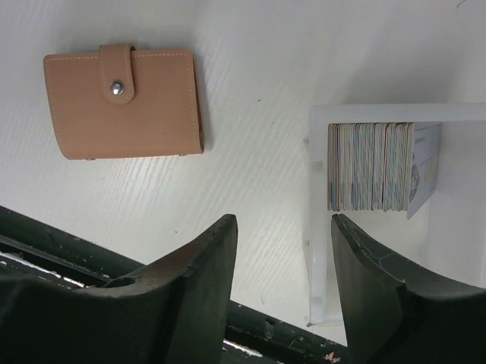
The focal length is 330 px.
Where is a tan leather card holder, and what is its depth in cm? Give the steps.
Pixel: (121, 90)
Edge pixels: (50, 108), (196, 95)
Size in pixels = sqrt((196 - 50)**2 + (108 - 95)**2) = 147 px
Real size ~ 10.4 cm
Distance = focal length * real size / size in pixels = 330 * 10.4 / 147 = 23.3 cm
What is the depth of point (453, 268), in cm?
24.6
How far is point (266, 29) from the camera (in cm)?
24.2
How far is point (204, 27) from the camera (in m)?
0.241
